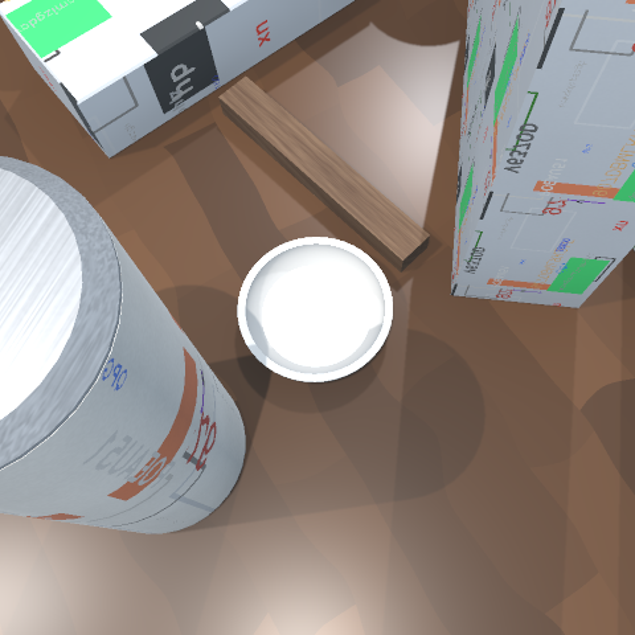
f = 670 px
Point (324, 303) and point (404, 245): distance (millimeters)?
approx. 35 millimetres
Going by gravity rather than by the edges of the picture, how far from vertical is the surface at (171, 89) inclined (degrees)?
approx. 0°
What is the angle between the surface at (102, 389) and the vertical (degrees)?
approx. 0°
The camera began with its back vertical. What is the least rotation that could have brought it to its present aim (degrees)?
approx. 70°
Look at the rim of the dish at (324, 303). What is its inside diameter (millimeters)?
approx. 48 millimetres
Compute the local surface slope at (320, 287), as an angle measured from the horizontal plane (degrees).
approx. 0°
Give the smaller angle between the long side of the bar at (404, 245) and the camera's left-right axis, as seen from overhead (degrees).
approx. 46°
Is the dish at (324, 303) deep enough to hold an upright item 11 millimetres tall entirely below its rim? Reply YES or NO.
NO
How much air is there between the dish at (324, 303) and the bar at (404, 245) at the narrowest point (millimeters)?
approx. 7 millimetres
